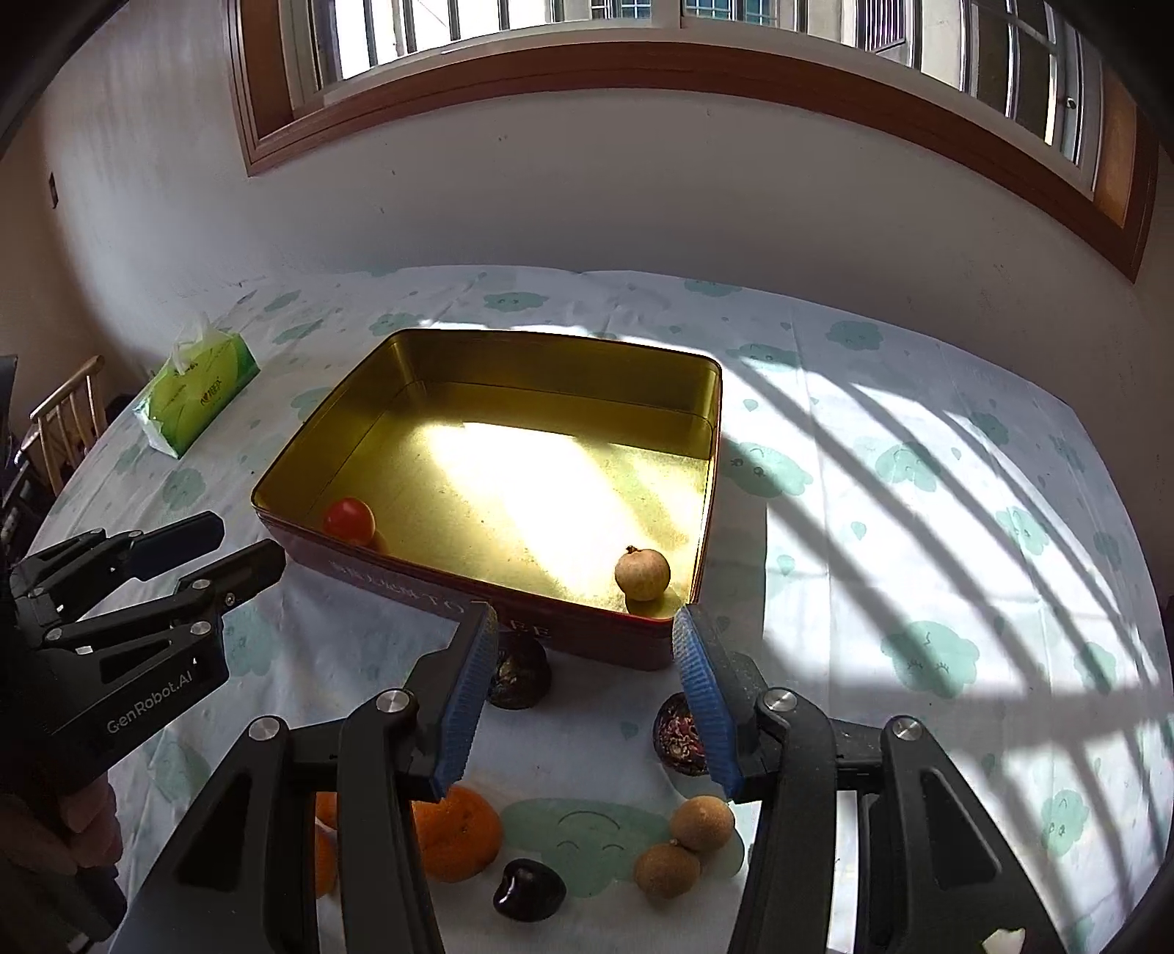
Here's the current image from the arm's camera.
### Which way, left or right in the image, would the round brown fruit seen at <642, 571> be shoved if the orange seen at <458, 833> were pushed straight into it?
right

### On which side should I place a label so it stays clear of the tomato seen at <348, 521>, left or right?
right

### Moving the center of a region of interest from the tomato seen at <348, 521> over to the round brown fruit seen at <642, 571>, is the horizontal move to the left or right?
right

